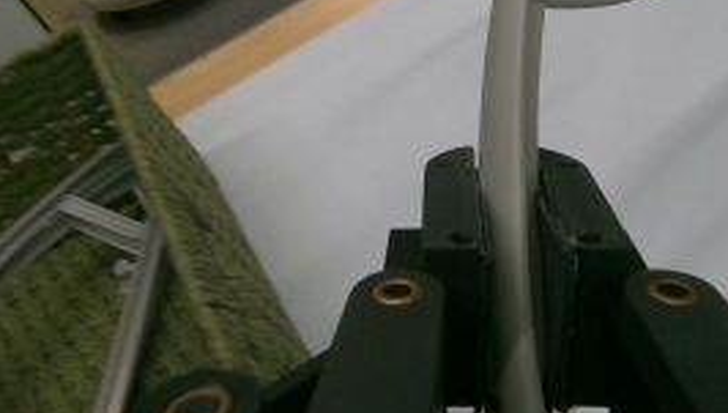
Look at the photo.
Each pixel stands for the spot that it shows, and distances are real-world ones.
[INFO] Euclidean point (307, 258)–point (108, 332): 0.114 m
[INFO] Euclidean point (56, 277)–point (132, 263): 0.051 m
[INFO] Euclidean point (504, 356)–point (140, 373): 0.279 m
